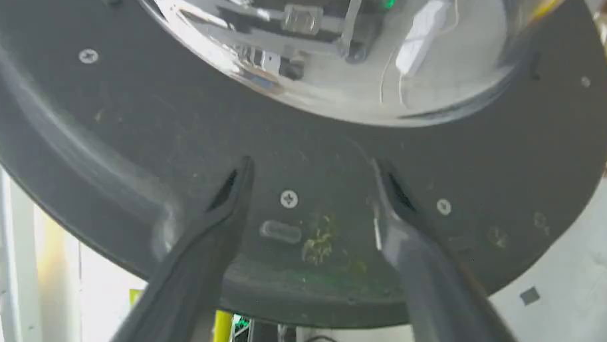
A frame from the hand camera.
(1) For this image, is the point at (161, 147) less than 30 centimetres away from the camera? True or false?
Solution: true
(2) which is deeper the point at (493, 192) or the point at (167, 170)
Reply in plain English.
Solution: The point at (493, 192) sits farther back.
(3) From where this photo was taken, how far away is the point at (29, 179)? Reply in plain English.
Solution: Depth: 14.2 centimetres.
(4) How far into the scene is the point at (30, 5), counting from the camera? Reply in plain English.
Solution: 14.7 centimetres, roughly.
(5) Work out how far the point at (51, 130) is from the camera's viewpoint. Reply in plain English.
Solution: Roughly 14.2 centimetres.
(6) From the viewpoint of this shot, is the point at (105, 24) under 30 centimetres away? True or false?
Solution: true
